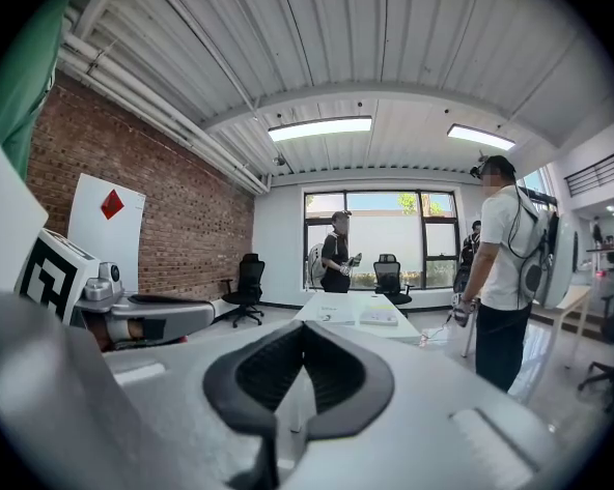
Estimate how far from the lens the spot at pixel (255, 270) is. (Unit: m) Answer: Approximately 2.617 m.
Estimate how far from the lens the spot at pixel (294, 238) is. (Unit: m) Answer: Approximately 3.247 m.
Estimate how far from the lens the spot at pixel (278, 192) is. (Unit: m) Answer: Approximately 3.397 m.
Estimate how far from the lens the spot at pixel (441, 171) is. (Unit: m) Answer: Approximately 2.521 m.
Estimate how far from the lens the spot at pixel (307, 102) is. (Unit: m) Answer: Approximately 1.293 m.
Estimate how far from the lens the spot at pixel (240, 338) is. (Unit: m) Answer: Approximately 0.078 m.
